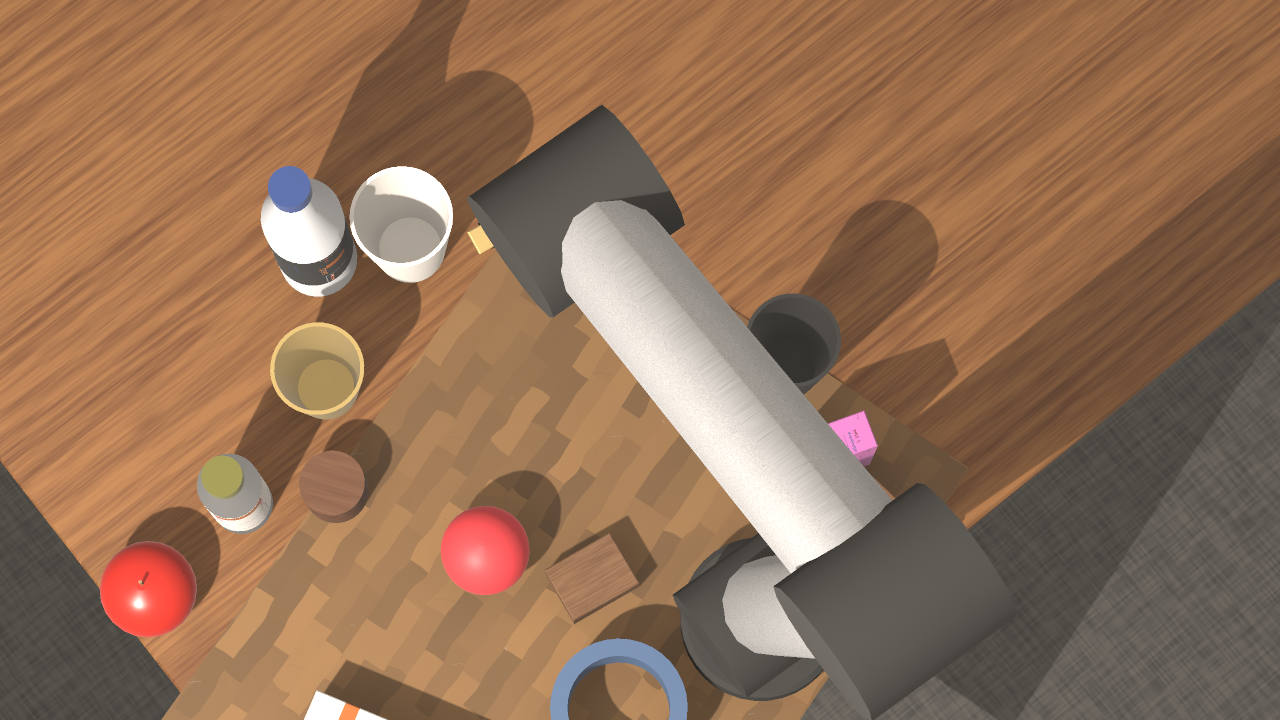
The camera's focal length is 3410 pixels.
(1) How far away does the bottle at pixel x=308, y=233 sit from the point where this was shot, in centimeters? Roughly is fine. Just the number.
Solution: 247
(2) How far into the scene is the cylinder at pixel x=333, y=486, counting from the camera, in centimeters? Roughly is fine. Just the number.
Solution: 256
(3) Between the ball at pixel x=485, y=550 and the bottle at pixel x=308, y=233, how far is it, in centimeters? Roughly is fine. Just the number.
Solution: 27
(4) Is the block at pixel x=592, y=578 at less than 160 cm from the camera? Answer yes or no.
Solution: no
